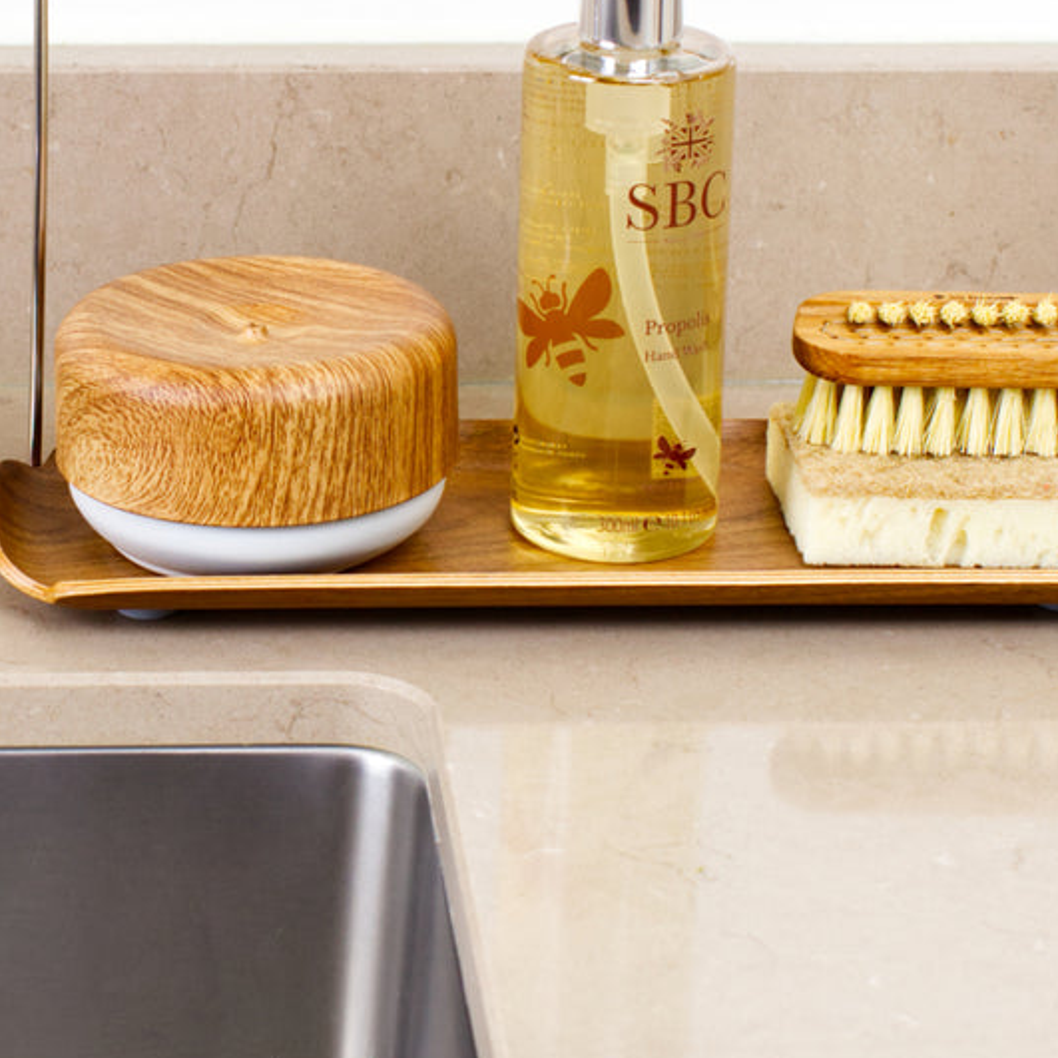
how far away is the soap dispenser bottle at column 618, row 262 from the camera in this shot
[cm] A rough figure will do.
around 104 cm
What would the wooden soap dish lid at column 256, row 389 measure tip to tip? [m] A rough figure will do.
around 0.11 m
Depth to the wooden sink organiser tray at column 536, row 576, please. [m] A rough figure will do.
around 1.06 m
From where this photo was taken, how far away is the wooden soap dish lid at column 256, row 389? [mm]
around 1026 mm
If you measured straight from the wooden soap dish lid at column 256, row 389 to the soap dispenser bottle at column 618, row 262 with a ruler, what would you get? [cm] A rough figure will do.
around 11 cm
